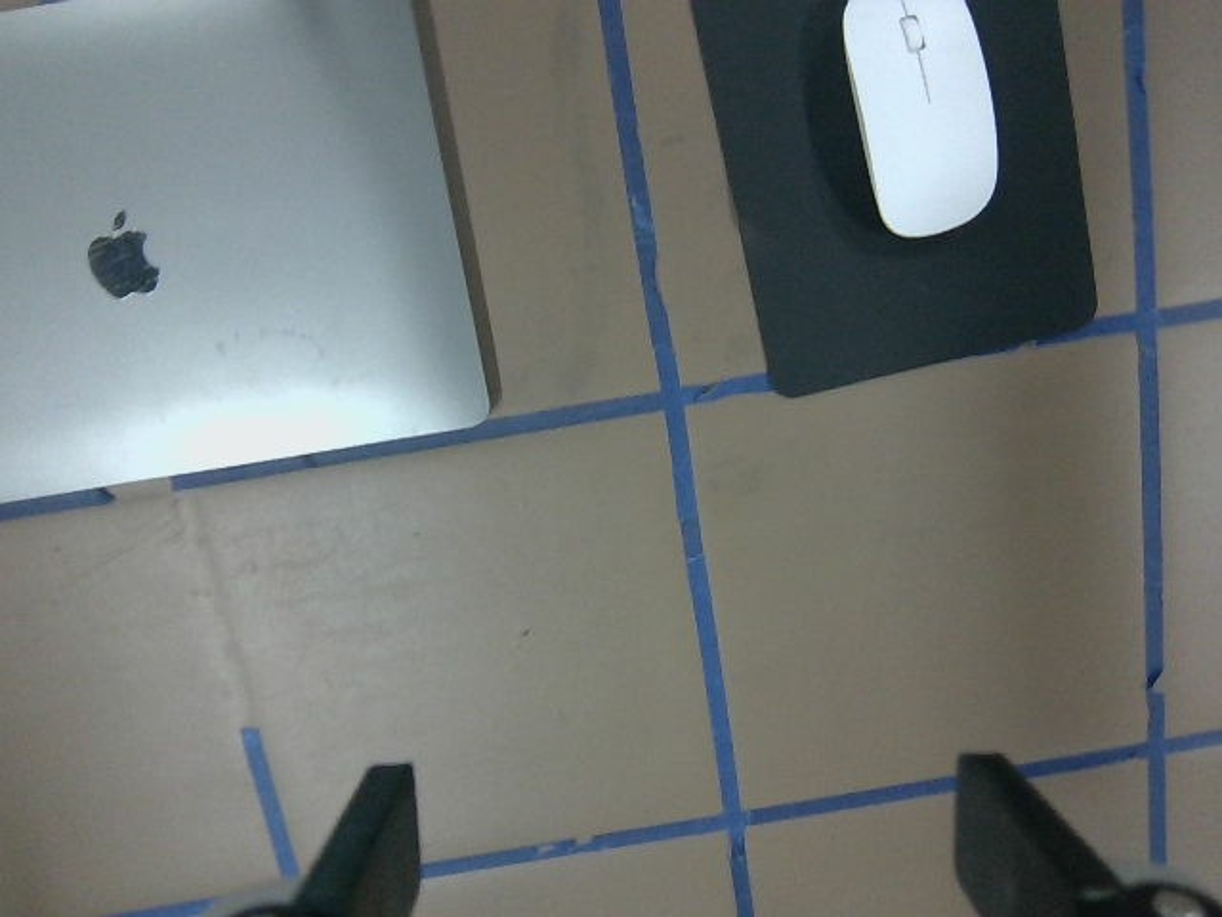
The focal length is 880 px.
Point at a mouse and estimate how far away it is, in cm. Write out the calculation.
Location: (919, 75)
Opposite edges: (860, 124), (991, 98)
Size in pixels = sqrt((991 - 860)^2 + (124 - 98)^2) = 134 px
Actual size: about 6.0 cm
Distance from the camera = focal length * actual size / size in pixels = 880 * 6.0 / 134 = 39.4 cm
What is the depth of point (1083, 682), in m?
0.482
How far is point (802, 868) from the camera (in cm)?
49.9
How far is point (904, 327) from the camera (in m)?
0.435
